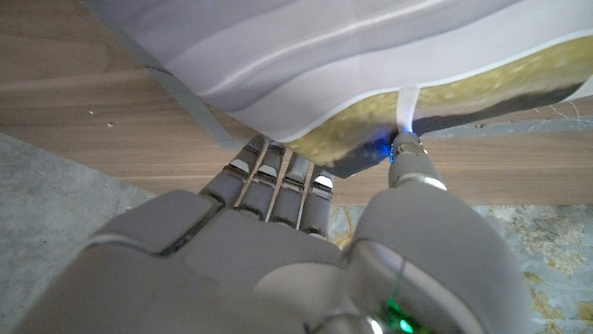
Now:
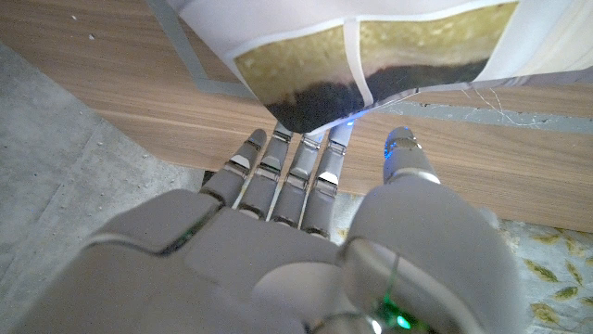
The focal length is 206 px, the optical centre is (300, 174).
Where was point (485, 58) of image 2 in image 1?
[580, 83]
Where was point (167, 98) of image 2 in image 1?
[190, 160]
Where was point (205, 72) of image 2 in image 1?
[229, 135]
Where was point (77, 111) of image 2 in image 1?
[103, 184]
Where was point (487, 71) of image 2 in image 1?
[580, 93]
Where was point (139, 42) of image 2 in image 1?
[159, 121]
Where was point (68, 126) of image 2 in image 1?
[97, 201]
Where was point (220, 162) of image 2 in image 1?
hidden
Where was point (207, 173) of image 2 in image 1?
hidden
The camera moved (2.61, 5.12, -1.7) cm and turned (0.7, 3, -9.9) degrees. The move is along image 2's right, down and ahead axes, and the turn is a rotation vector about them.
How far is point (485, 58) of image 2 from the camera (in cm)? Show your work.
In image 1: (580, 83)
Lens distortion: small, but non-square pixels can throw off triangulation
Depth: about 13.5 cm
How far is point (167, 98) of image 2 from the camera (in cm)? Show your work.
In image 1: (190, 160)
Lens distortion: small, but non-square pixels can throw off triangulation
Depth: about 25.9 cm
